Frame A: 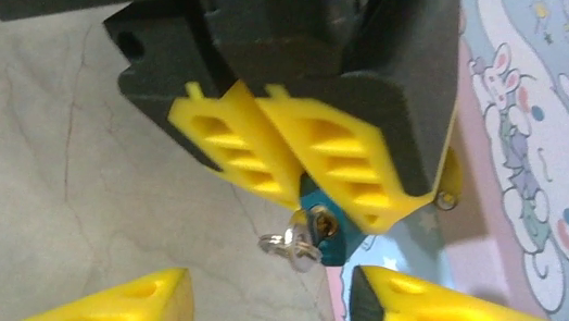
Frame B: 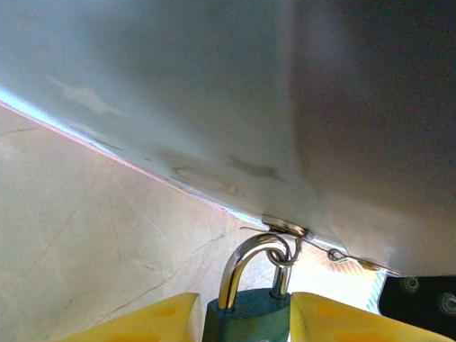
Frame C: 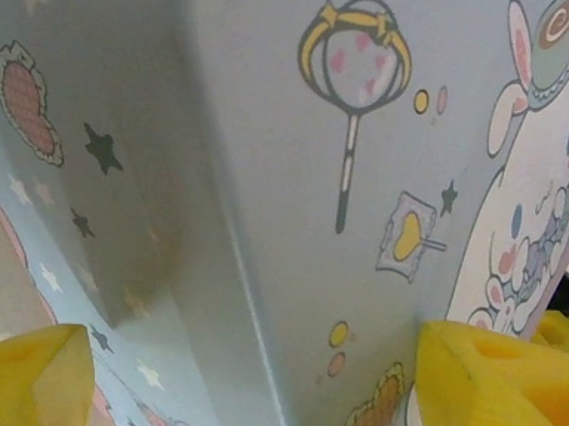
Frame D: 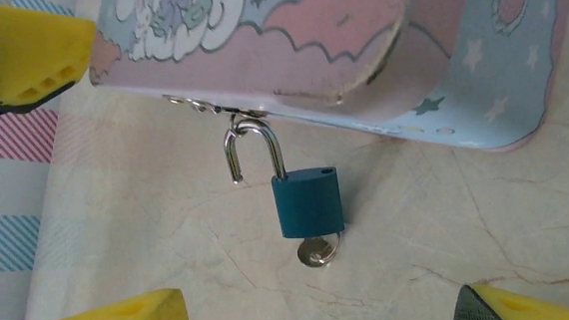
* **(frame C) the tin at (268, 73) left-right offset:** 0.1 centimetres to the right
